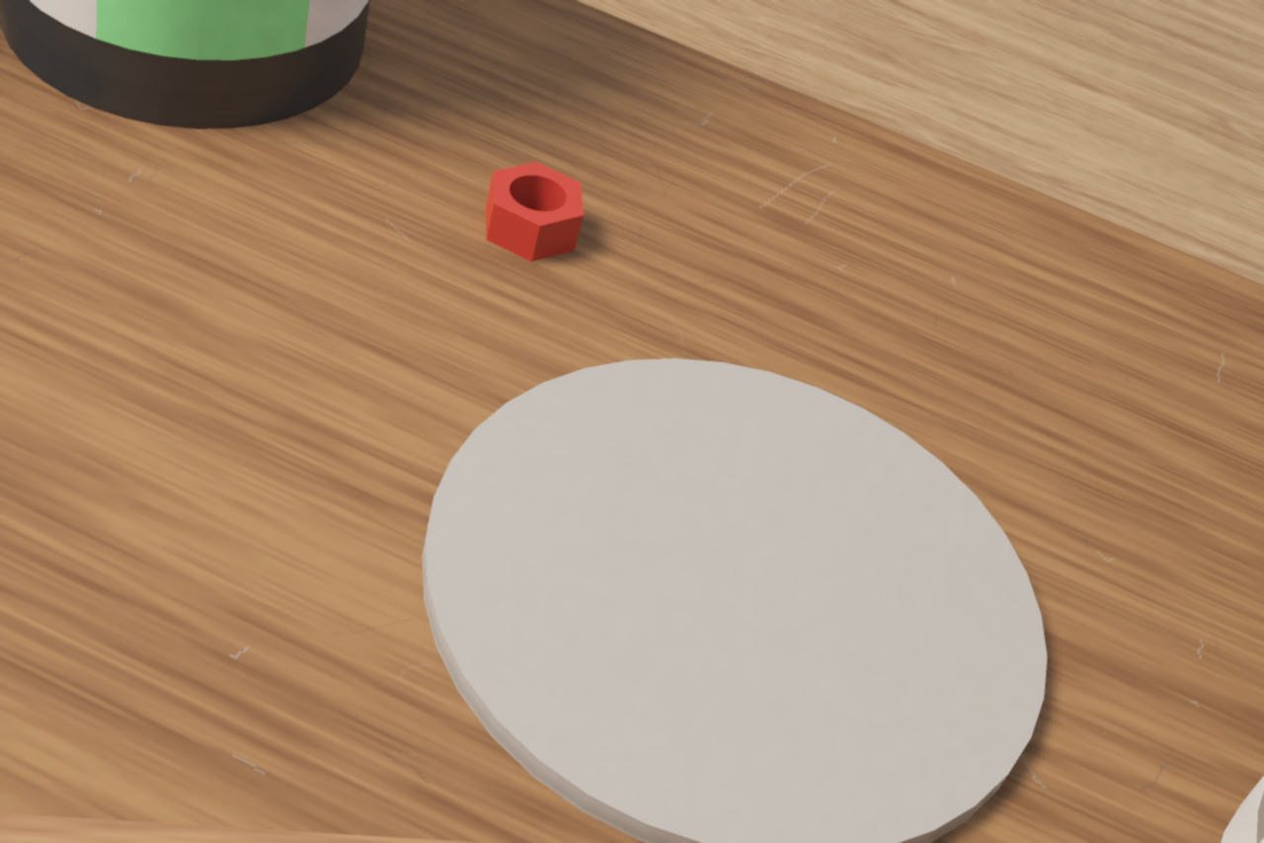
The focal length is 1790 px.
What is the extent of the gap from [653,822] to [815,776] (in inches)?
0.99

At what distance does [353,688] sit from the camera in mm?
244

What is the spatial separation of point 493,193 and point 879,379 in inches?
2.97

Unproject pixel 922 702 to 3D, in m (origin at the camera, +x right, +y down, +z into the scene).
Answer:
(0.042, 0.041, 0.259)

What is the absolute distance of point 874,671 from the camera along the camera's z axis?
26.1cm

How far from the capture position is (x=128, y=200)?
0.306m

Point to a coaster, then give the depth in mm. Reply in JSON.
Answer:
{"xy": [732, 609], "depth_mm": 264}

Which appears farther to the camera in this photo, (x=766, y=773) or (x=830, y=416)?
(x=830, y=416)

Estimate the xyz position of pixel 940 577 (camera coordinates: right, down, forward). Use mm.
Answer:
(48, 24, 278)

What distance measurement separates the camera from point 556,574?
261 mm

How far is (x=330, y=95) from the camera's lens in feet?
1.110

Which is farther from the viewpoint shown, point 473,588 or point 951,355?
point 951,355

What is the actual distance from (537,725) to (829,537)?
62 millimetres

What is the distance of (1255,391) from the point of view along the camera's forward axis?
1.105ft

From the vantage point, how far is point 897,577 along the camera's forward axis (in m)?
0.276

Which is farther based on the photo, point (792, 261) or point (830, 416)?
point (792, 261)

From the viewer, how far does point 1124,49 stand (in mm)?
1863

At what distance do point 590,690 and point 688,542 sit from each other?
3.4 centimetres
